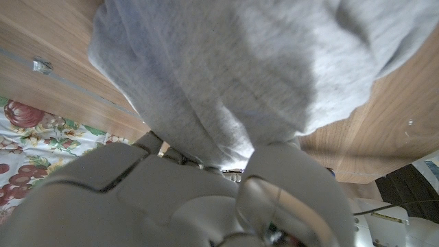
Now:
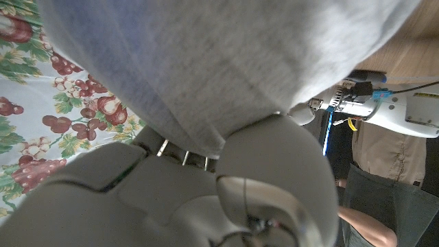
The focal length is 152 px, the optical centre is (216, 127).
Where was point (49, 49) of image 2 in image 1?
out of view
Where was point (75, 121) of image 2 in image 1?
out of view
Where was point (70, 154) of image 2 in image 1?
out of view
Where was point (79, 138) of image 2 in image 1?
out of view
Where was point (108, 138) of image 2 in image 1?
out of view
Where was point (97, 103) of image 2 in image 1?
[10, 214]
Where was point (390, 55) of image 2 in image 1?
[331, 160]
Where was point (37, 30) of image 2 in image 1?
out of view
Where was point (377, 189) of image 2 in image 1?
out of view
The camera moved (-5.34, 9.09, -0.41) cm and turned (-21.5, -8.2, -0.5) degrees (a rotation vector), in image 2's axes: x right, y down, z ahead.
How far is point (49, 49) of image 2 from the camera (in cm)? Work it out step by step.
In image 1: out of view, so can't triangulate
Depth ≈ 35.2 cm
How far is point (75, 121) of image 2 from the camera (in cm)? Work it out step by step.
In image 1: out of view, so can't triangulate
Depth ≈ 41.9 cm
